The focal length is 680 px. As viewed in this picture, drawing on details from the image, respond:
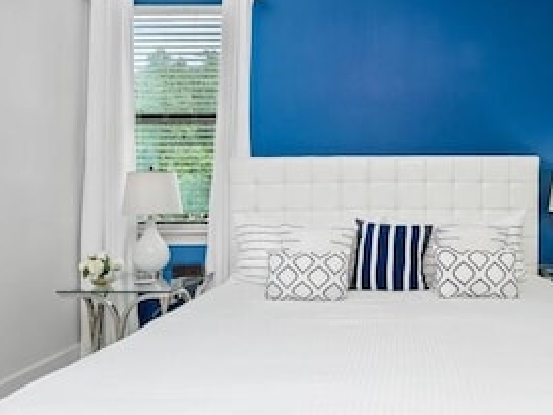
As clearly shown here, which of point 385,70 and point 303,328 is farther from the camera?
point 385,70

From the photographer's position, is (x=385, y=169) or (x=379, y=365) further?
(x=385, y=169)

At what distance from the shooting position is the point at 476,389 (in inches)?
57.4

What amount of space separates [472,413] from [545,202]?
8.95 ft

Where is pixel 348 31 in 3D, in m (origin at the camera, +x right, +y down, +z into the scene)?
(0.42, -1.01, 3.89)

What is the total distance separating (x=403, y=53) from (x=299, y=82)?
0.62 meters

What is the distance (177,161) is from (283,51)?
90 centimetres

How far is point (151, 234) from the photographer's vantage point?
3.72 m

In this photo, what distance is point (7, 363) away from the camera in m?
3.44

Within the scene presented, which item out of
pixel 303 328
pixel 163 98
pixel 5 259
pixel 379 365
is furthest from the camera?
pixel 163 98

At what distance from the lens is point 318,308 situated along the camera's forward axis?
2.68 meters

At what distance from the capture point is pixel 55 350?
388 cm

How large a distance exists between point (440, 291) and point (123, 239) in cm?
192

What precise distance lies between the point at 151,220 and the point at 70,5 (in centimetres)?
130

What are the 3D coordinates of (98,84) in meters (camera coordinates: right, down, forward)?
(-0.98, -0.69, 4.01)

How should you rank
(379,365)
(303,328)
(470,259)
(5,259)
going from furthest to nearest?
(5,259) > (470,259) > (303,328) > (379,365)

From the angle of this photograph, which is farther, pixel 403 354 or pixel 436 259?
pixel 436 259

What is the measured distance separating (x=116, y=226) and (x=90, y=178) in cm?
31

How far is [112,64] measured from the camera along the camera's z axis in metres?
4.04

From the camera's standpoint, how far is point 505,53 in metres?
3.76

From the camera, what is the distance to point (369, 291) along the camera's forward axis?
310 centimetres

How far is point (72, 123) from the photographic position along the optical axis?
4.04 m

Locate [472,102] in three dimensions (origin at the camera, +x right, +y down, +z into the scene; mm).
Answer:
(1132, -603, 3792)
